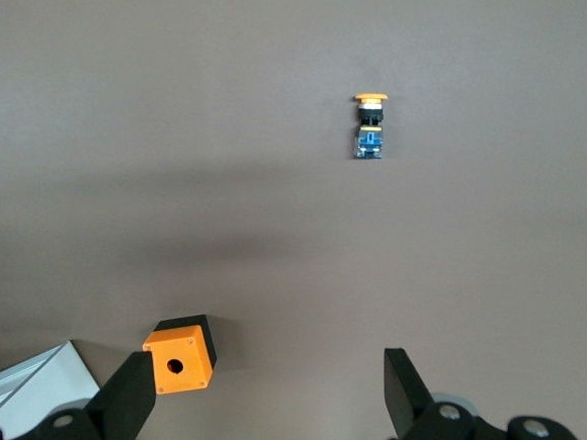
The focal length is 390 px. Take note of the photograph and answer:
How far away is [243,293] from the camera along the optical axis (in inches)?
22.00

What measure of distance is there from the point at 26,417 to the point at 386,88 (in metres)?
0.594

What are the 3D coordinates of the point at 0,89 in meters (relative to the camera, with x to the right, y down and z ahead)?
(-0.378, -0.168, 0.499)

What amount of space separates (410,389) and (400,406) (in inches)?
0.51

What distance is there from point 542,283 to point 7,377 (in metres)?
0.768

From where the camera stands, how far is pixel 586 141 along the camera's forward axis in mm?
494

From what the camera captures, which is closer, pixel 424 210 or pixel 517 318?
pixel 424 210

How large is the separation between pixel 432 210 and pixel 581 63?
9.88 inches

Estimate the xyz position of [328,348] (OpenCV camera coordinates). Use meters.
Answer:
(0.051, 0.189, 0.577)

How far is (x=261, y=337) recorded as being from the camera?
0.576m

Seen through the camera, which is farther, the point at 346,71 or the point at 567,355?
the point at 567,355

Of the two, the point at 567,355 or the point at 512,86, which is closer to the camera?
the point at 512,86

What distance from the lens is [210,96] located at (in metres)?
0.494

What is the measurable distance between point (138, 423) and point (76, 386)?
525 millimetres

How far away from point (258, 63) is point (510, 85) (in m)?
0.315

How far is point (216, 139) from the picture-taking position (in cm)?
50.7

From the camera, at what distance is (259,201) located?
525 mm

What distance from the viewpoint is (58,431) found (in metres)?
0.100

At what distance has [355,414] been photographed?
1.984ft

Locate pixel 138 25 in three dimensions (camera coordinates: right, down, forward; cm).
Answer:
(-19.1, -23.9, 47.6)

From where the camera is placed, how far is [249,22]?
47.1 cm
